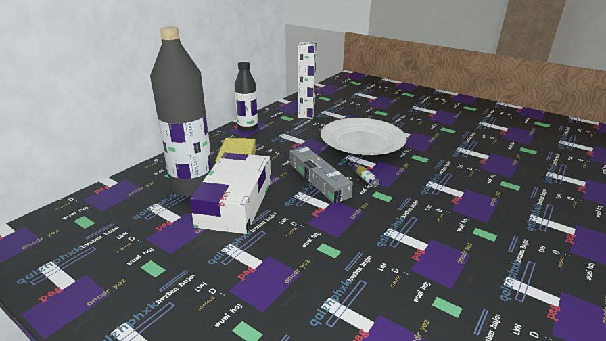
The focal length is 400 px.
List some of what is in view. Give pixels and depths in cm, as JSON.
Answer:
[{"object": "plate", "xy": [363, 136], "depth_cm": 103.8}, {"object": "box", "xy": [321, 174], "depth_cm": 80.7}]

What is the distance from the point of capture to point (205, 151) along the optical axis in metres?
0.78

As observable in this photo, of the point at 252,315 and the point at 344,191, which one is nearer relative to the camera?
the point at 252,315

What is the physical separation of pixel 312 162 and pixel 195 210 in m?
0.27

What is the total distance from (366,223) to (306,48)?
52.8cm

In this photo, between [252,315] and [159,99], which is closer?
[252,315]

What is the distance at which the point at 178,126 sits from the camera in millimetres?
728

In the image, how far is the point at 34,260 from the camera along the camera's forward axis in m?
0.64

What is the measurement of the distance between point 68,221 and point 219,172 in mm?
281

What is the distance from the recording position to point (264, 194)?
0.80 meters

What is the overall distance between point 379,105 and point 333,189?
554mm

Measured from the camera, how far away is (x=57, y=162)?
3.511ft

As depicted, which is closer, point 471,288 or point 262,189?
point 471,288

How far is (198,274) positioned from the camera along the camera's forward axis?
0.62m

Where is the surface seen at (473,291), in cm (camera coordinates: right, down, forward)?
(25.0, 17.8, 59.5)

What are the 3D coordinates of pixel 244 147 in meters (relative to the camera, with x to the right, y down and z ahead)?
(-0.131, -0.051, 0.903)

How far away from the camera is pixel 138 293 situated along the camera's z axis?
1.916 ft

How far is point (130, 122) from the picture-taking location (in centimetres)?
121.0
